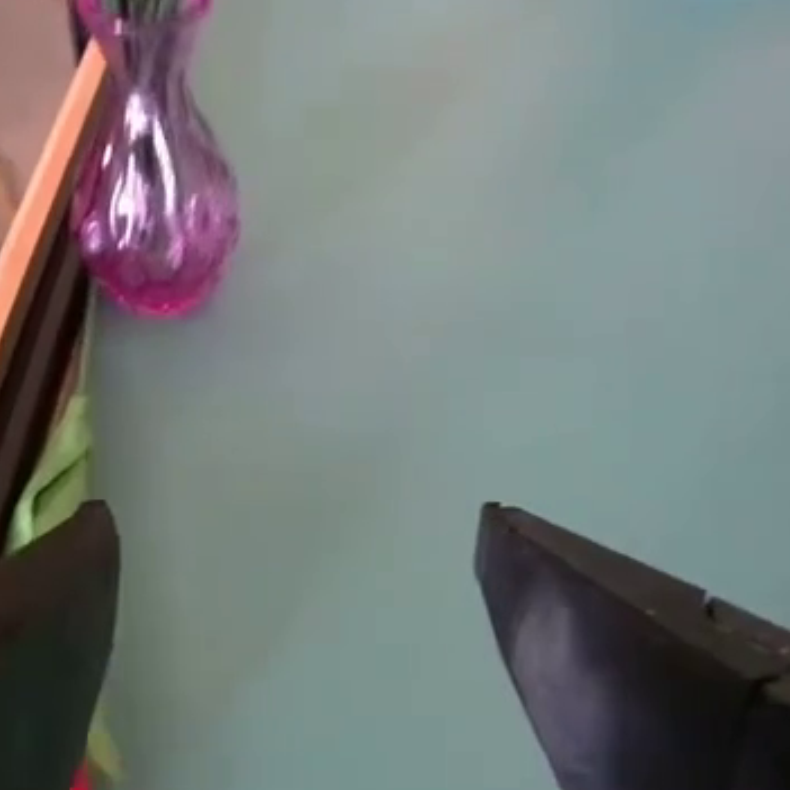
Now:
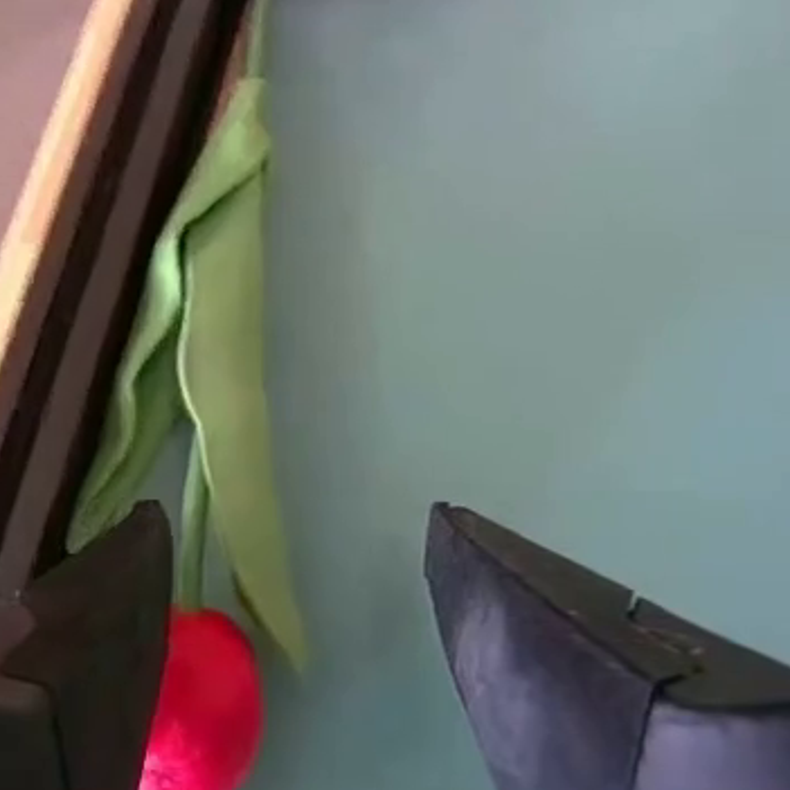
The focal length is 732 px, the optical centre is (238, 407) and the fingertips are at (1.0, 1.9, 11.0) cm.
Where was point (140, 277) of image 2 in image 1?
[4, 534]
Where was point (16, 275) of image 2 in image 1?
out of view
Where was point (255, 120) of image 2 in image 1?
[83, 422]
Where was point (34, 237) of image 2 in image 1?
out of view
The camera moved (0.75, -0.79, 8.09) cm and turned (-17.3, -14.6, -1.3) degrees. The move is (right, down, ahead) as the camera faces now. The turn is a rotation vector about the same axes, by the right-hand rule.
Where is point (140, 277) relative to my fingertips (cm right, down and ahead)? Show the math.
Match in image 1: (4, 534)
Lens distortion: small
Corrected for the turn = (4, 534) rotated by (17.3, 14.6, 1.3) degrees = (200, 306)
Disparity in x = 200 - 140 = 60 px
Pixels from centre = 200 - 238 = -38 px
Depth = (focal length * move right - pixels from centre * move ahead) / disparity = (732 * 0.75 - (-38) * 8.09) / 60 = (549 - (-307.42)) / 60 = 856.42 / 60 = 14.3 cm
Right of the camera = (x - centre x) * depth / focal length = (140 - 238) * 14.3 / 732 = -1.9 cm
Down from the camera = (y - centre y) * depth / focal length = (277 - 407) * 14.3 / 732 = -2.5 cm
From the fingertips = (right, down, depth) - fingertips = (-1.9, -2.5, 14.3) - (1.0, 1.9, 11.0) = (-2.9, -4.4, 3.3) cm
Between the fingers? no
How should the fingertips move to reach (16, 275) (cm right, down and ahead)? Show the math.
Match in image 1: out of view, so can't triangulate
Depth by eye ≈ 14.2 cm
Right of the camera = (x - centre x) * depth / focal length = (16 - 238) * 14.2 / 732 = -4.3 cm
Down from the camera = (y - centre y) * depth / focal length = (275 - 407) * 14.2 / 732 = -2.6 cm
From the fingertips = (right, down, depth) - fingertips = (-4.3, -2.6, 14.2) - (1.0, 1.9, 11.0) = (-5.3, -4.5, 3.2) cm
Between the fingers? no
